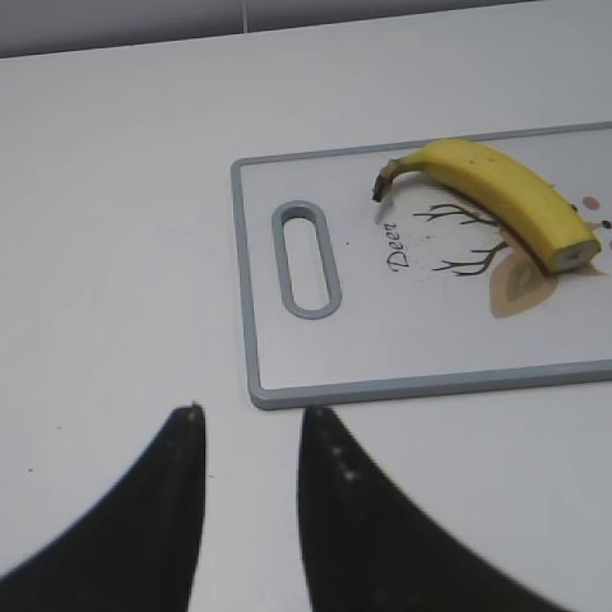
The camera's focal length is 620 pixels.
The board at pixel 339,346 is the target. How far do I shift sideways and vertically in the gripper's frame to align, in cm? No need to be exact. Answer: right: 6 centimetres and down: 10 centimetres
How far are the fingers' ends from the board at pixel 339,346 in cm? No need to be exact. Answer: ~28 centimetres
